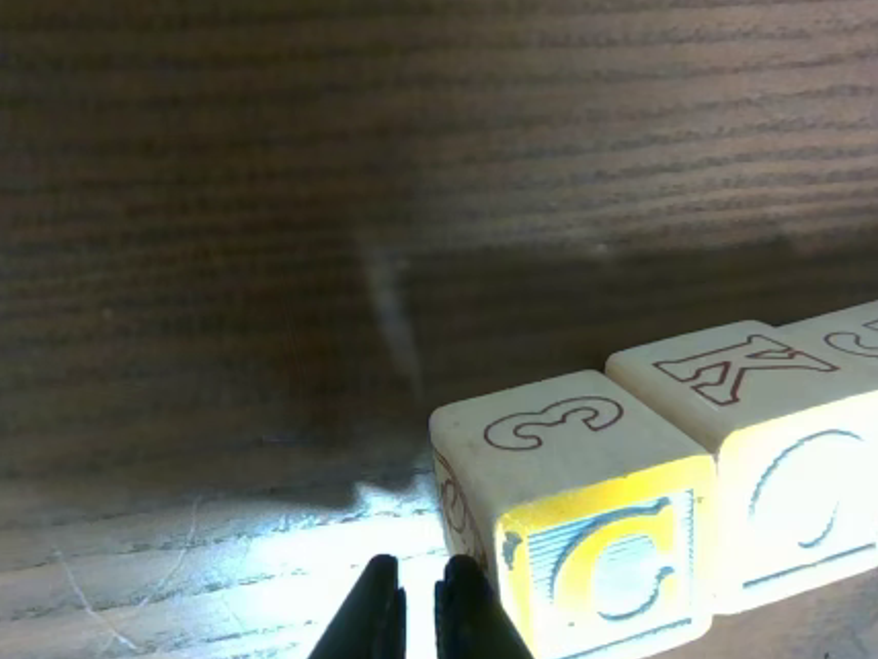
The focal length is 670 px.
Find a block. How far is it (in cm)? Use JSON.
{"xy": [801, 417], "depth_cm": 8.5}
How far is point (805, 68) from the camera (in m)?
0.10
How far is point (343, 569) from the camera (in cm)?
11.1
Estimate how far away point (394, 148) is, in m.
0.09
